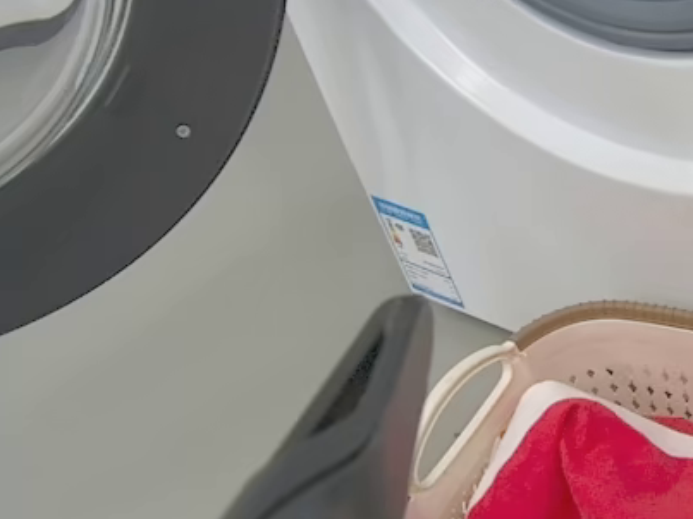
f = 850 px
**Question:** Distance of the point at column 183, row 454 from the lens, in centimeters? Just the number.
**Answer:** 79.8

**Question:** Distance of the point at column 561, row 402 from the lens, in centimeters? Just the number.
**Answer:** 44.2

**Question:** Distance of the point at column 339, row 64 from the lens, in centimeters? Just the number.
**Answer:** 64.9

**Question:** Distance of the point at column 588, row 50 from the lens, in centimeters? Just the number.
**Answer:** 47.7

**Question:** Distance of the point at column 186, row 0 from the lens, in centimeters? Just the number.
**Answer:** 52.7

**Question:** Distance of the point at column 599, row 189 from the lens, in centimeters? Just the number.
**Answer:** 51.4

